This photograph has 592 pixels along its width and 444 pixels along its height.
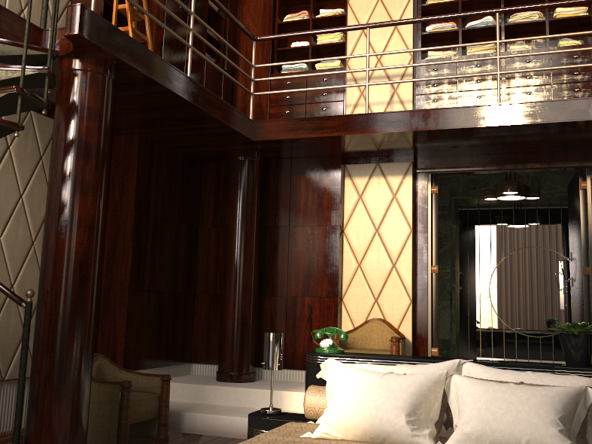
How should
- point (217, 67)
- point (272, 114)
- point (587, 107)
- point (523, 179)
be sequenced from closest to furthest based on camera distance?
point (587, 107) < point (217, 67) < point (272, 114) < point (523, 179)

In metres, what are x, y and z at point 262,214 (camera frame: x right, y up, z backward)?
(-0.29, 0.06, -5.94)

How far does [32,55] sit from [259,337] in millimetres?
3199

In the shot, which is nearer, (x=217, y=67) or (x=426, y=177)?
(x=217, y=67)

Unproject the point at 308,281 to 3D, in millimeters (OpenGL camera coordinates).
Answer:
(109, -503, -5711)

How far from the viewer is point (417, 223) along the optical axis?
18.7 feet

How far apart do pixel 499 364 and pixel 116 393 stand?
2.25 metres

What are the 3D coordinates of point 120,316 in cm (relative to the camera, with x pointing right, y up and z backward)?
(-133, -71, -508)

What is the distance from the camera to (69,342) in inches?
136

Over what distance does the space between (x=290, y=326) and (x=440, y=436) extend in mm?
3007

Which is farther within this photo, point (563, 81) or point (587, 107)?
point (563, 81)

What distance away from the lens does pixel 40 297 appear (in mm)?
3506

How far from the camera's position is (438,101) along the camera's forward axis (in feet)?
18.7

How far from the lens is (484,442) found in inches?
93.1

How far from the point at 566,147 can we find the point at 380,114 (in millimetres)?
1542

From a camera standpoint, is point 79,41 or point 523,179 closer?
point 79,41

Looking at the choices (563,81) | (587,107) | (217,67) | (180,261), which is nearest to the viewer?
(587,107)

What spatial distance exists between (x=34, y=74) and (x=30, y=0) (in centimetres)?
35

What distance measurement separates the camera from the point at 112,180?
5.27 metres

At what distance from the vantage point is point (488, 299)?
712 centimetres

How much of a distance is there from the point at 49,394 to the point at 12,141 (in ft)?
5.82

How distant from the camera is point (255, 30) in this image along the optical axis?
6.38 m

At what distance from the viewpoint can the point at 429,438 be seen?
2.48 m
